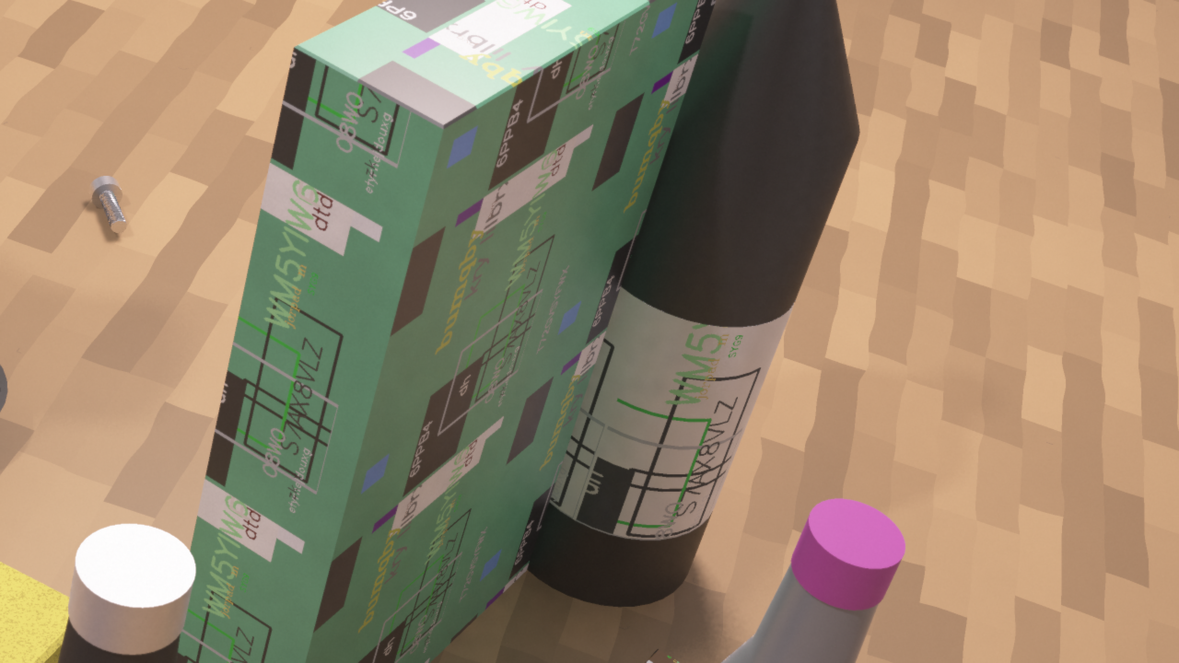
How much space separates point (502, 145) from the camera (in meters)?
0.65

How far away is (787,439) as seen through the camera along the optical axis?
1.05 m

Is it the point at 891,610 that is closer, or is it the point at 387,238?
the point at 387,238

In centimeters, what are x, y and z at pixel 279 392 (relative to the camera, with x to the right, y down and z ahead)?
(-10.0, 2.0, 68.3)

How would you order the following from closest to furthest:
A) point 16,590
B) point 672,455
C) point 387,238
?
point 387,238, point 16,590, point 672,455

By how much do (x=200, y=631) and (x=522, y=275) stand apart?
0.17 m

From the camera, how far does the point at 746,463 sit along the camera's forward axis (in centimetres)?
102.7

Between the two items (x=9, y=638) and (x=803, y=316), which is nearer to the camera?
(x=9, y=638)

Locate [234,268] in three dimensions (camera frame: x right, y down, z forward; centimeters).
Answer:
(-17.5, -3.1, 104.5)

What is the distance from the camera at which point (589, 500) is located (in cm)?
88.9

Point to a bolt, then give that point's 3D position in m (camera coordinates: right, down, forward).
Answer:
(109, 201), at (-0.236, -0.064, 1.043)

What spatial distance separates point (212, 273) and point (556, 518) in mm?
242

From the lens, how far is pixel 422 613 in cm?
82.1

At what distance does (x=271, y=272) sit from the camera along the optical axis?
663 millimetres

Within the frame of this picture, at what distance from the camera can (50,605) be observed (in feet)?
2.61

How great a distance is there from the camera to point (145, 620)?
532mm

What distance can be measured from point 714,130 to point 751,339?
0.10 meters

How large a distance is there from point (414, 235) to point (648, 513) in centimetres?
29.2
